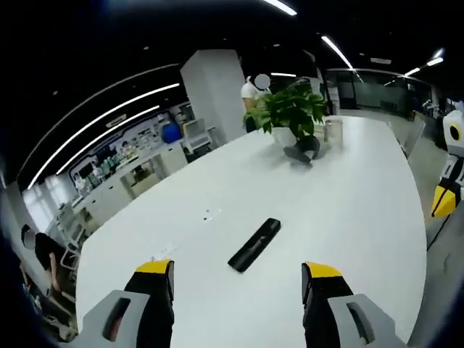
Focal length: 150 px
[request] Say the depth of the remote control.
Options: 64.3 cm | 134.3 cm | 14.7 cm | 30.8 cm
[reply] 30.8 cm
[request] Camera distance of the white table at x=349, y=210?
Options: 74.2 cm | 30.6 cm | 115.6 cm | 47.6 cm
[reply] 30.6 cm
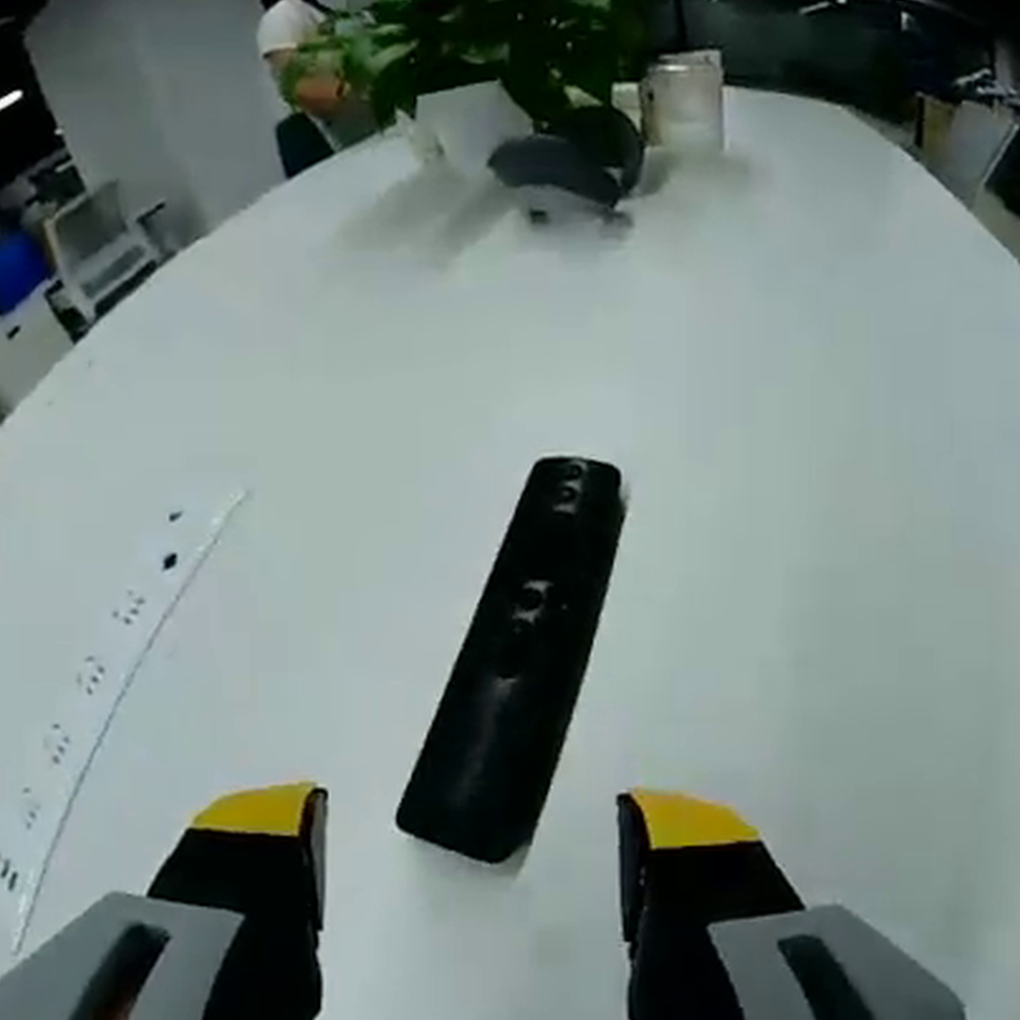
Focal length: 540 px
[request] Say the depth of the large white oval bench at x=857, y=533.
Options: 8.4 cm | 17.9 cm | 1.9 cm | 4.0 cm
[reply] 17.9 cm
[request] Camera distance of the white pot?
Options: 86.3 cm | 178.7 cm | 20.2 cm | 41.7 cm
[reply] 41.7 cm
